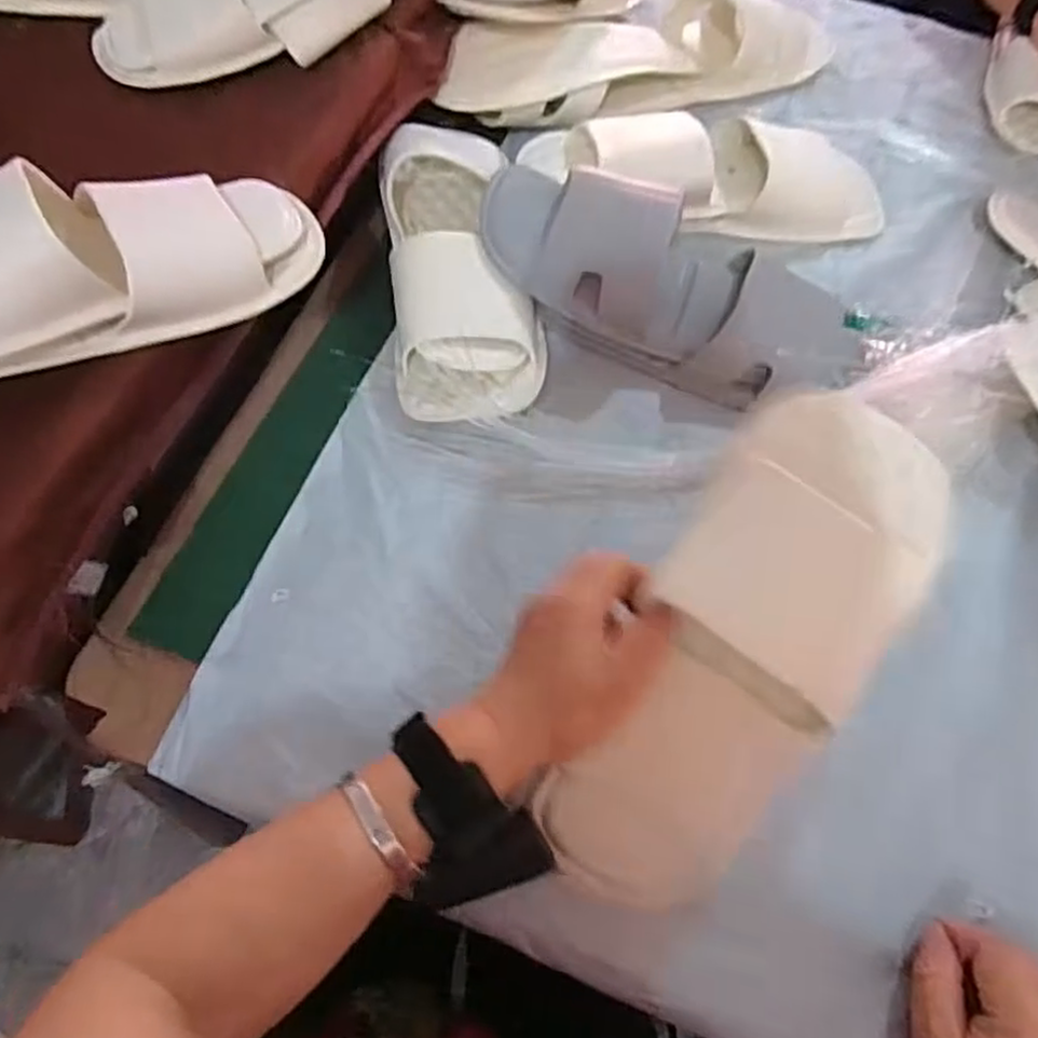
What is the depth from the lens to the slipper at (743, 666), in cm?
37.5
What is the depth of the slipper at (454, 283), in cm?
58.3
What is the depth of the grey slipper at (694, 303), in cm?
56.0
